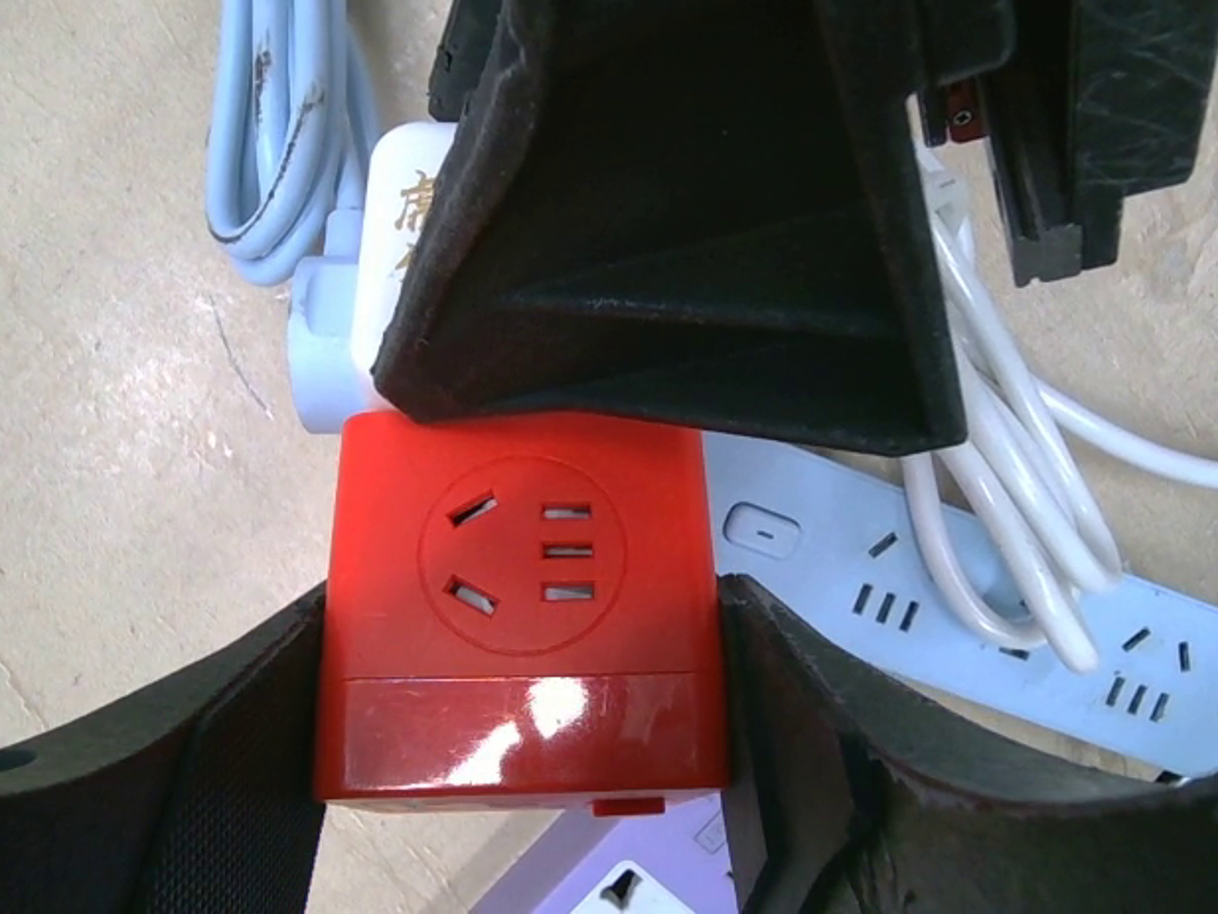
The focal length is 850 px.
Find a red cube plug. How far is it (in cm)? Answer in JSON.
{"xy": [522, 638], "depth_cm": 12.1}
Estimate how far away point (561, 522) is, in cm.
12.7
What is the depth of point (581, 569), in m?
0.125
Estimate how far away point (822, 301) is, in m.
0.091
